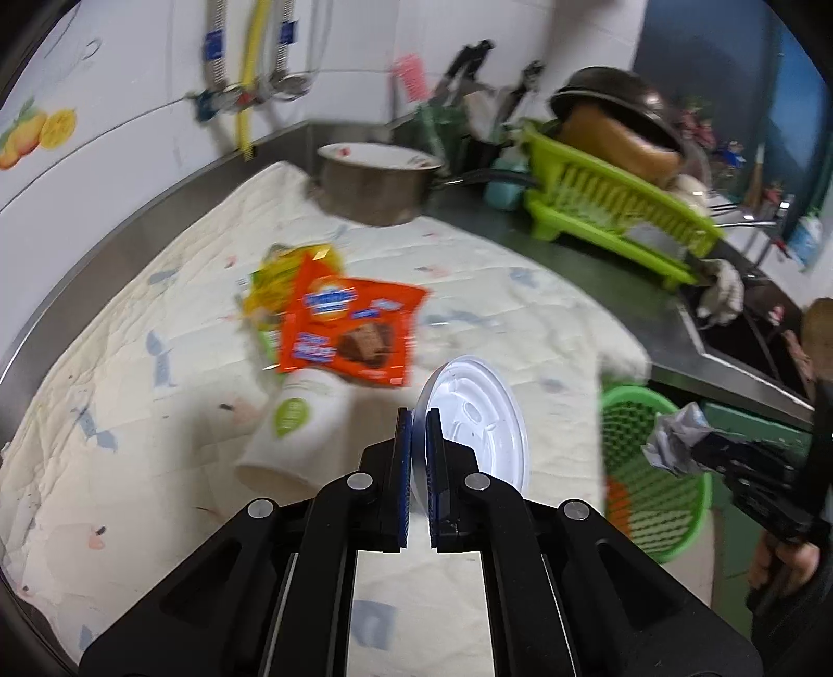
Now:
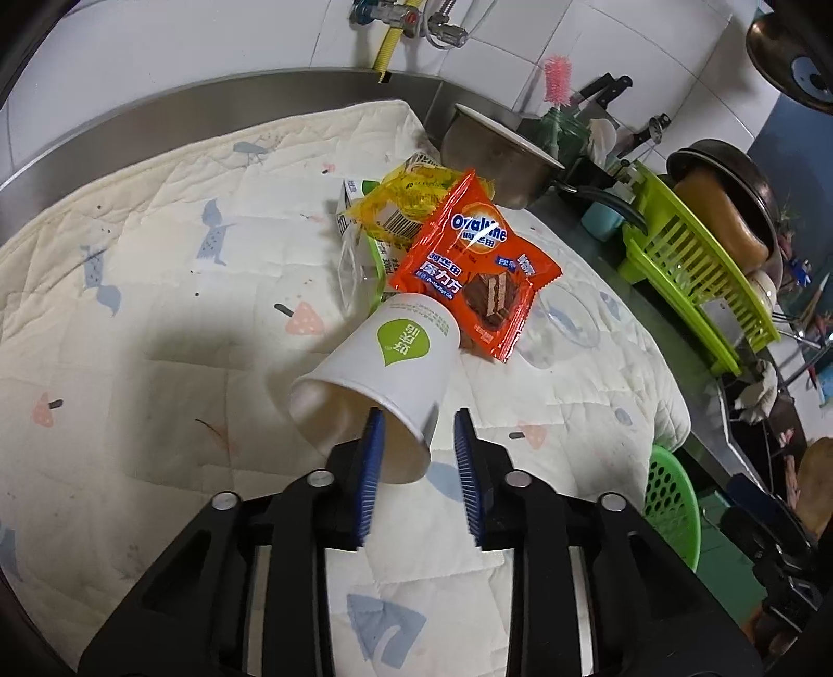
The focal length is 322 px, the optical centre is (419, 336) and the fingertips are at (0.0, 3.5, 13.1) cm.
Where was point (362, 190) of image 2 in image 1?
[251, 285]
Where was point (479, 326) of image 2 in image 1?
[366, 370]
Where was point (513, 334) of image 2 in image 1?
[405, 360]
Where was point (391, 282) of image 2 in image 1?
[282, 366]
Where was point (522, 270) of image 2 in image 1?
[387, 310]
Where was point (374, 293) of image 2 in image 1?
[277, 376]
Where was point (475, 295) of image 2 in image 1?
[349, 350]
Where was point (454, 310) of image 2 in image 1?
[338, 368]
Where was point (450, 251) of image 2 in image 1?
[311, 328]
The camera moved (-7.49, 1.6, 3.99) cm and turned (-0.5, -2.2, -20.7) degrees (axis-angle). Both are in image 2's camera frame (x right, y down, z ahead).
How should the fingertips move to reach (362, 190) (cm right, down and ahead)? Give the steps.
Match in image 1: (251, 285)
Lens distortion: too large to triangulate
Depth ~ 23.9 cm
Right of the camera ~ -4.6 cm
Down from the camera ~ -11.8 cm
Offset = (right, down, depth) - fingertips = (-4.6, -11.8, 23.9) - (0.0, 3.5, 13.1) = (-4.6, -15.3, 10.8) cm
Between the fingers? no
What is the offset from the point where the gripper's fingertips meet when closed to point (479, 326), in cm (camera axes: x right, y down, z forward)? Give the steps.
Match in image 1: (366, 370)
Lens distortion: small
With the camera's turn undone = (366, 370) rotated by (0.5, 2.2, 20.7) degrees = (370, 348)
Shift in x = 370 - 479 = -109 px
Pixels from centre = 370 - 419 = -49 px
Depth = (focal length * move right - pixels from centre * move ahead) / shift = (322 * (-7.49) - (-49) * 3.99) / (-109) = (-2411.78 - (-195.51)) / (-109) = -2216.27 / (-109) = 20.3 cm
Right of the camera = (x - centre x) * depth / focal length = (479 - 419) * 20.3 / 322 = 3.8 cm
Down from the camera = (y - centre y) * depth / focal length = (326 - 336) * 20.3 / 322 = -0.6 cm
Offset = (right, down, depth) - fingertips = (3.8, -0.6, 20.3) - (0.0, 3.5, 13.1) = (3.8, -4.1, 7.2) cm
Between the fingers? no
